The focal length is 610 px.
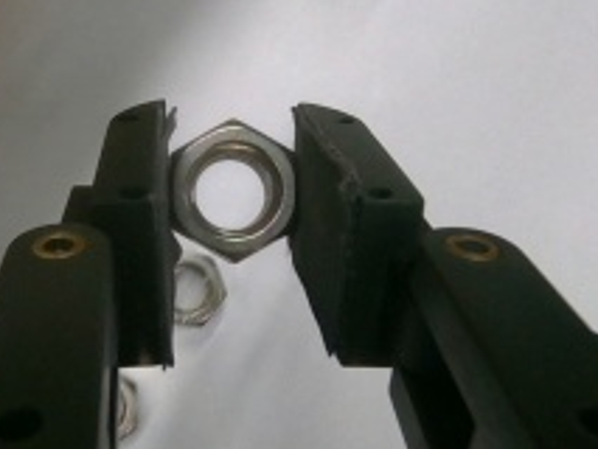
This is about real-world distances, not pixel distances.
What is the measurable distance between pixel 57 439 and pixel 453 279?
1.95 inches

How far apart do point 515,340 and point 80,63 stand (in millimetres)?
167

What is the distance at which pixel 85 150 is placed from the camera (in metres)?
0.185

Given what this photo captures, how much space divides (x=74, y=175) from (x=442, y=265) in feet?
0.448

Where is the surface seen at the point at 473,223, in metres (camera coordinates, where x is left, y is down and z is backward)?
(-0.055, -0.001, -0.209)

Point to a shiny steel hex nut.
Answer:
(237,186)

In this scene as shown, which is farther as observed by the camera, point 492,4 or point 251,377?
point 492,4

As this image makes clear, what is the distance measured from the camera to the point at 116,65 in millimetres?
193

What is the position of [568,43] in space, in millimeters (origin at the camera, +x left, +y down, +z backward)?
(-93, -64, -231)

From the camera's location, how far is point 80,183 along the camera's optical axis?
0.599 feet

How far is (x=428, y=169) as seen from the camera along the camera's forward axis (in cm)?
20.9

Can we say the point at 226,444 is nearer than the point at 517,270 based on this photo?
No

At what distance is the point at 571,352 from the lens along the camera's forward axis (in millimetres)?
67

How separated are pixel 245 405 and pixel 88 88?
111 millimetres

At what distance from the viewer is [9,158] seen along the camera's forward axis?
17.9cm

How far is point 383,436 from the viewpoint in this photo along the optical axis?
18.9cm

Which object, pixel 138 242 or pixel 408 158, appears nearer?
pixel 138 242

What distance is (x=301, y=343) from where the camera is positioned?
0.189 m
